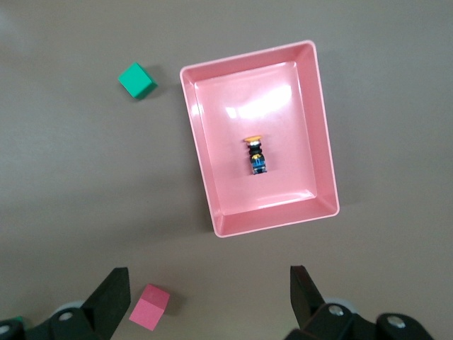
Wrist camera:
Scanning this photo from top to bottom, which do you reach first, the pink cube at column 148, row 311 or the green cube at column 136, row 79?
the green cube
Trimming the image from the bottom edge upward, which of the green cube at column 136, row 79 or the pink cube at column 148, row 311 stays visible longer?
the green cube
